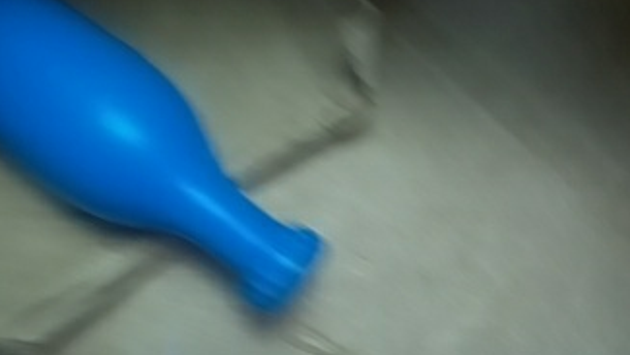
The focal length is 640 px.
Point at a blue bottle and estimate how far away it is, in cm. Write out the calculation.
Location: (22, 66)
Opposite edges: (51, 191), (151, 65)
Span in the image = sqrt((151 - 51)**2 + (191 - 65)**2) = 161 px
True span ~ 3.3 cm
Depth = focal length * true span / span in the image = 640 * 3.3 / 161 = 13.1 cm
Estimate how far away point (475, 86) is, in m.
0.141
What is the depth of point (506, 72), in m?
0.139
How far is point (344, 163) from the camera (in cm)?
14.3
